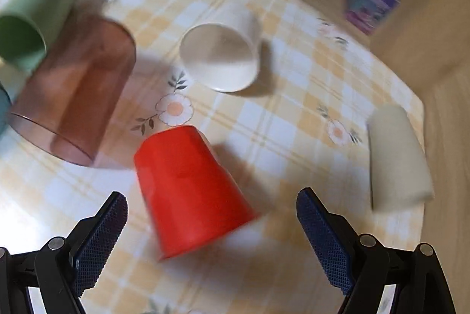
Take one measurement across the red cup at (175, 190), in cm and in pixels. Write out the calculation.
Real span ≈ 4.9 cm
Edge pixels: (145, 201), (228, 173)
Apparent span = √((228 − 145)² + (201 − 173)²) = 88 px
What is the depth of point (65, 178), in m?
0.147
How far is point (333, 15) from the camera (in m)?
0.357
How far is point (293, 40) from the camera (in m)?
0.255
